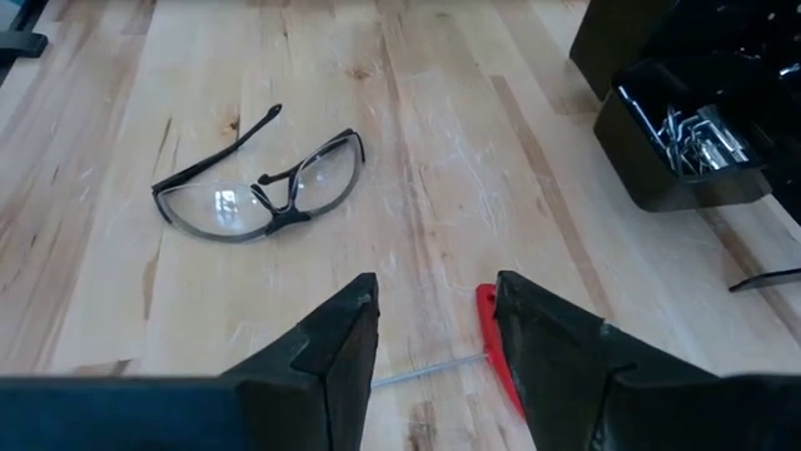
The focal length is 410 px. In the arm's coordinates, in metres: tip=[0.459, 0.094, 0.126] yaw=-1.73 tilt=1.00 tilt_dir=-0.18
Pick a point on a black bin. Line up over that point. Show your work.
Black bin: at (675, 144)
Spot straight below the gripper: (410, 402)
Offset right in the picture ≈ 0.170 m
Offset up in the picture ≈ 0.146 m
Picture right, in the arm's axes = (cos(yaw), sin(yaw)) = (cos(-1.73), sin(-1.73)) = (-0.159, -0.987)
Picture up, in the arm's axes = (-sin(yaw), cos(yaw)) = (0.987, -0.159)
Move = offset right × picture right + offset up × picture up = 0.170 × (-0.159, -0.987) + 0.146 × (0.987, -0.159) = (0.117, -0.191) m
Target = tip + move = (0.459, 0.094) + (0.117, -0.191) = (0.576, -0.097) m
Length of the move = √(0.117² + (-0.191)²) = 0.224 m
Lined up to begin with (within 0.02 m)? 0.224 ≥ 0.02, so no
